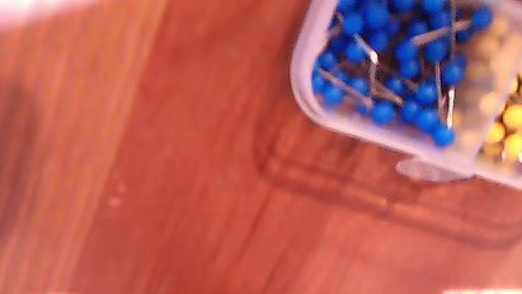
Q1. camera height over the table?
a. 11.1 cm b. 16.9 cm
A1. a

